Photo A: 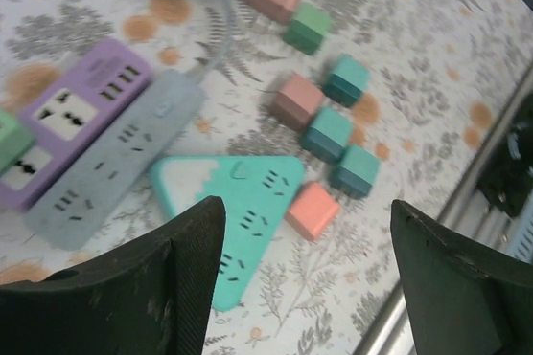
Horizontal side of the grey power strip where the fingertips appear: right
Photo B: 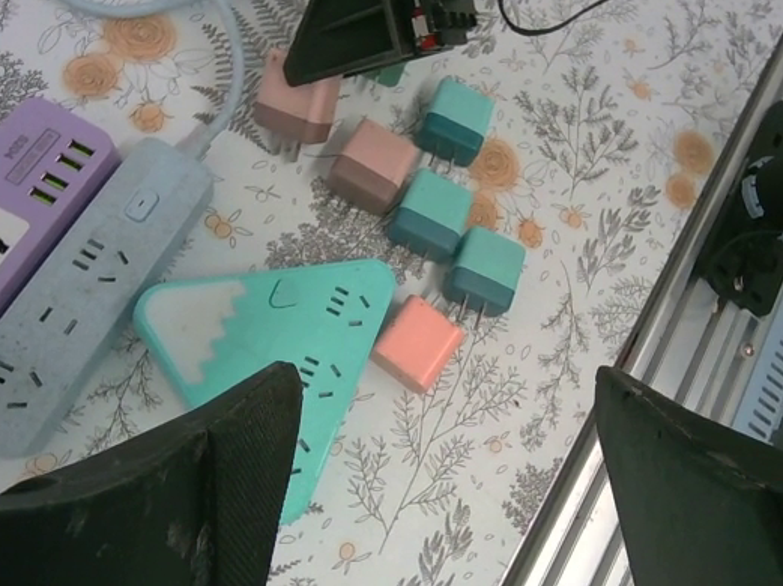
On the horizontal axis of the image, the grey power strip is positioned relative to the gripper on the left.
